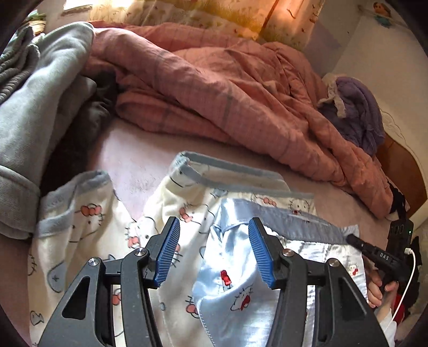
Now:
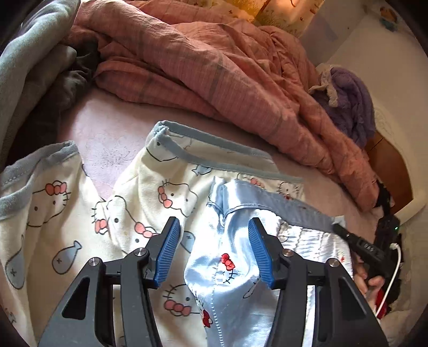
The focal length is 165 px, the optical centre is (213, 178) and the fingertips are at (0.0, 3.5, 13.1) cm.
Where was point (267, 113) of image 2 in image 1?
[277, 136]
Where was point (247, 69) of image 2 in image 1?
[255, 94]
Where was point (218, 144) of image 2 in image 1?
[233, 169]
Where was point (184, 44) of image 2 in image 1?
[196, 77]
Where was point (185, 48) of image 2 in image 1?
[197, 81]
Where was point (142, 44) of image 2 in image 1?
[157, 77]
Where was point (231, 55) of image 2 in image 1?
[239, 82]
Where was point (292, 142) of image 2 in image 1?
[302, 160]
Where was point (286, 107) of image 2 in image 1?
[294, 128]
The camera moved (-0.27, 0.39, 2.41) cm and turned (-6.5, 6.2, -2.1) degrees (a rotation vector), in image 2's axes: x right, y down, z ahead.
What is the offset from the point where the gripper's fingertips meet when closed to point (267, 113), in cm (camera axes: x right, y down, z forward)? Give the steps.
In image 1: (277, 136)
Lens distortion: small
Without the rotation = (277, 136) rotated by (6.5, -6.2, 2.1) degrees = (261, 119)
Shift in x = 261 − 267 = -6 px, too small to triangulate
Depth ≈ 21.8 cm
Right of the camera ≈ 8.0 cm
Down from the camera ≈ -9.4 cm
Offset = (right, down, depth) − fingertips = (8.0, -9.4, 21.8) − (0.0, 3.5, 13.1) = (8.0, -12.9, 8.7) cm
Between the fingers? no
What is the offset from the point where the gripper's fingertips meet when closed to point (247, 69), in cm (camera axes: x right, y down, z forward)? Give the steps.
In image 1: (255, 94)
Lens distortion: too large to triangulate
Depth ≈ 23.1 cm
Right of the camera ≈ 5.8 cm
Down from the camera ≈ -18.5 cm
Offset = (right, down, depth) − fingertips = (5.8, -18.5, 23.1) − (0.0, 3.5, 13.1) = (5.8, -22.0, 10.0) cm
Between the fingers? no
